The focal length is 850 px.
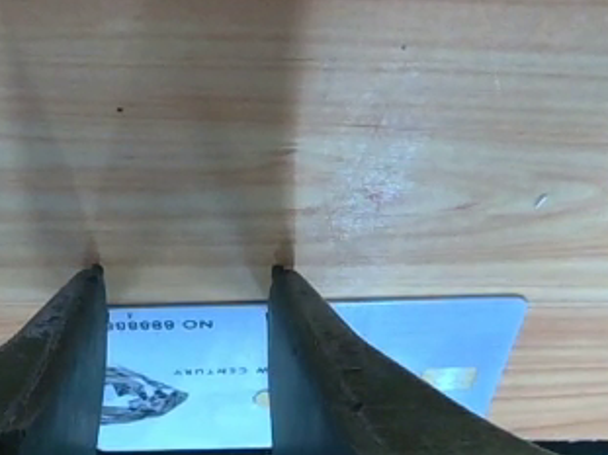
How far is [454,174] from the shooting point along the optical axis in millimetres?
135

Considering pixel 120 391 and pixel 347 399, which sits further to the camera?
pixel 120 391

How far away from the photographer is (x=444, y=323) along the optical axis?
6.44 inches

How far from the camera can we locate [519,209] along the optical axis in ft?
0.467

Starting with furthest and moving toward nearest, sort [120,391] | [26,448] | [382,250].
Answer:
[120,391]
[382,250]
[26,448]

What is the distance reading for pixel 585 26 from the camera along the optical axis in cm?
11.6

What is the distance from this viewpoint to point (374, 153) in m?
0.130

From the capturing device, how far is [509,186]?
0.452ft

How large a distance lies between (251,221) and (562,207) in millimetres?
50

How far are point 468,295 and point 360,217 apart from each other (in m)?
0.031

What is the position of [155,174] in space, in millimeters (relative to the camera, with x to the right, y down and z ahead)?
(-23, -8, 129)

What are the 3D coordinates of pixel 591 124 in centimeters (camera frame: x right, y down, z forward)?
(4.2, -1.5, 12.9)

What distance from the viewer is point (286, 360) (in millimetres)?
121

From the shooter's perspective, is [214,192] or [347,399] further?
[214,192]

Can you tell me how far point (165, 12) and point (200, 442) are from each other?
0.114 metres

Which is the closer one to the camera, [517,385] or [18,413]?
[18,413]

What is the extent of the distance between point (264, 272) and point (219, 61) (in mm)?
46

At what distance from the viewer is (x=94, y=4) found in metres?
0.105

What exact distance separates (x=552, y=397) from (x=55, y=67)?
129mm

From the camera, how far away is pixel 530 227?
0.477 ft

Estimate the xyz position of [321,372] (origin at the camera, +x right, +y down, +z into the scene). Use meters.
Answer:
(0.002, 0.016, 0.099)

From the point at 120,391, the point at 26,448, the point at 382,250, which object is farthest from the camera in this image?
the point at 120,391

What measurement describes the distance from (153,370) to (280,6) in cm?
8.7
